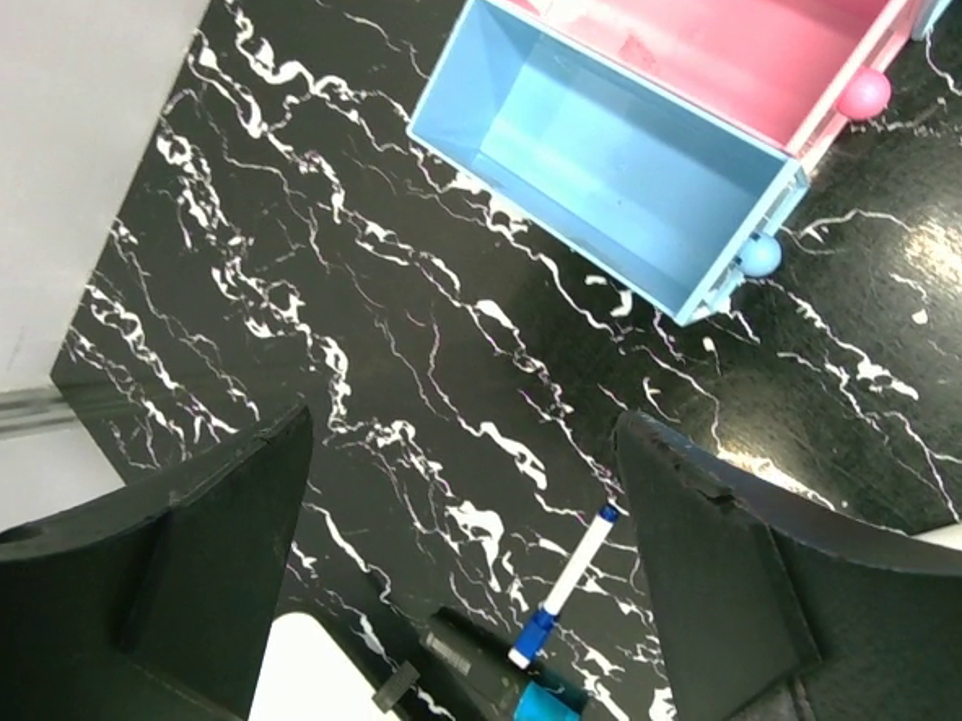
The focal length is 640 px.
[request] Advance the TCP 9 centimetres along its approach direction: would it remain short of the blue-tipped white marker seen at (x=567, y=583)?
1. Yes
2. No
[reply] 2
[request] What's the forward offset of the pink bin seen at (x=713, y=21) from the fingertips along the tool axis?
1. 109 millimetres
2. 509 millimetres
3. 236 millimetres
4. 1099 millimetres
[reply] 3
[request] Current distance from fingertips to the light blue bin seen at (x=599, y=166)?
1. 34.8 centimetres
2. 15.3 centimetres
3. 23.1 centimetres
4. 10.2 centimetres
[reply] 3
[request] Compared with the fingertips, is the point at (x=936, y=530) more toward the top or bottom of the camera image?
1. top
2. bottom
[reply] 2
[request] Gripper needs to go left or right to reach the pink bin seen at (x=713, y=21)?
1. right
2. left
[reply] 1
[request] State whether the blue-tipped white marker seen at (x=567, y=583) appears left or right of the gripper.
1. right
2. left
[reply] 1
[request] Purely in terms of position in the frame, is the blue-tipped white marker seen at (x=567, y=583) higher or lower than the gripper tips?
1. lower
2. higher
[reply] 1
